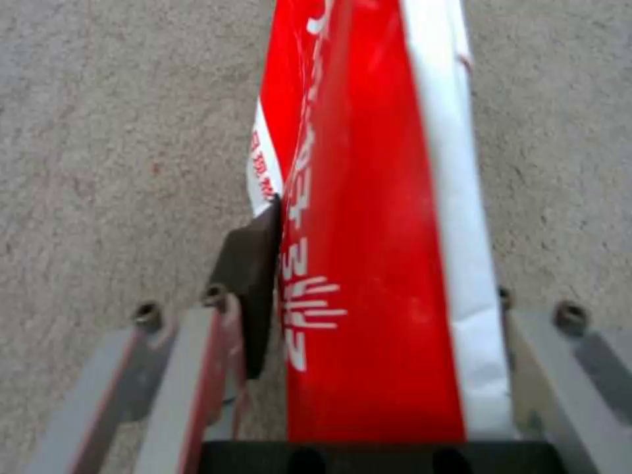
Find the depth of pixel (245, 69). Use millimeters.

187 millimeters

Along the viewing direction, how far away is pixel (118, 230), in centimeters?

15.3 centimeters

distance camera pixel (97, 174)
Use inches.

6.3 inches

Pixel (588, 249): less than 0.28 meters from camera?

yes

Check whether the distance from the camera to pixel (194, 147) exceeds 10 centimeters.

yes

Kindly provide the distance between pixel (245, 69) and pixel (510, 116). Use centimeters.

15.0 centimeters

